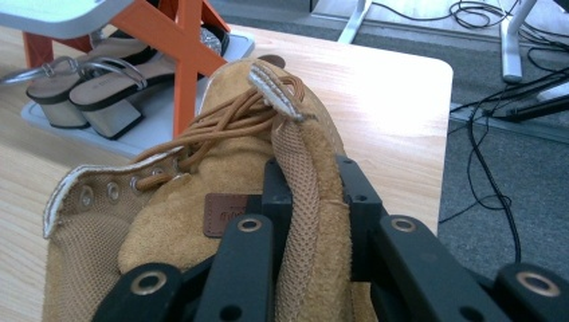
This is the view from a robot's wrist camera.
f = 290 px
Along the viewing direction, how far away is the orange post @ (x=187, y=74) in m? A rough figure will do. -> 0.32 meters
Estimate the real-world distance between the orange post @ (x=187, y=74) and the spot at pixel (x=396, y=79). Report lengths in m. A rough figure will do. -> 0.27 meters
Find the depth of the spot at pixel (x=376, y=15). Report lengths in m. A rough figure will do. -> 1.62 meters
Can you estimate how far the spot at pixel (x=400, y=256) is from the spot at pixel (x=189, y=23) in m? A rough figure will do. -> 0.32 meters
